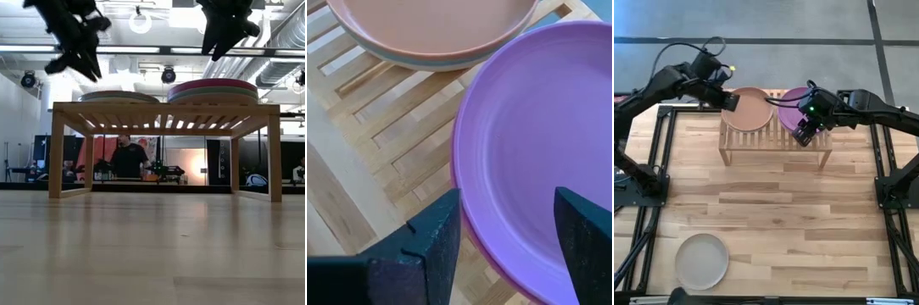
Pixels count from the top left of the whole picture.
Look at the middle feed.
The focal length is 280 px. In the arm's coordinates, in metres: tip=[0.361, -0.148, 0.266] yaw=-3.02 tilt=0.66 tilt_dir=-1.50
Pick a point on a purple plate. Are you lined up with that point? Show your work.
Purple plate: at (605, 145)
Spot straight below the gripper: (496, 212)
Offset right in the image: about 0.081 m
Offset up in the image: about 0.050 m
Image right, in the arm's axes = (cos(yaw), sin(yaw)) = (cos(-3.02), sin(-3.02)) = (-0.993, -0.121)
Image up, in the arm's axes = (-sin(yaw), cos(yaw)) = (0.121, -0.993)
Move = offset right * image right + offset up * image up = 0.081 * (-0.993, -0.121) + 0.050 * (0.121, -0.993) = (-0.074, -0.059) m
Goal = tip + move = (0.361, -0.148) + (-0.074, -0.059) = (0.287, -0.207) m
Length of the move = sqrt((-0.074)^2 + (-0.059)^2) = 0.095 m
Lined up (within 0.02 m)? 0.095 >= 0.02, so no
